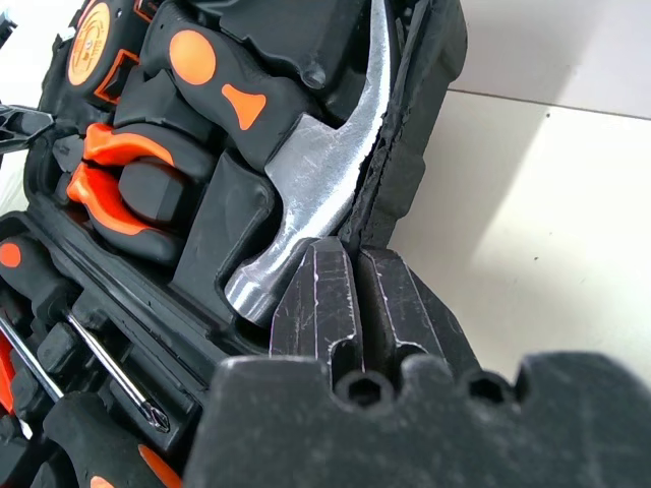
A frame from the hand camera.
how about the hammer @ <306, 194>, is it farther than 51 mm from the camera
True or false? True.
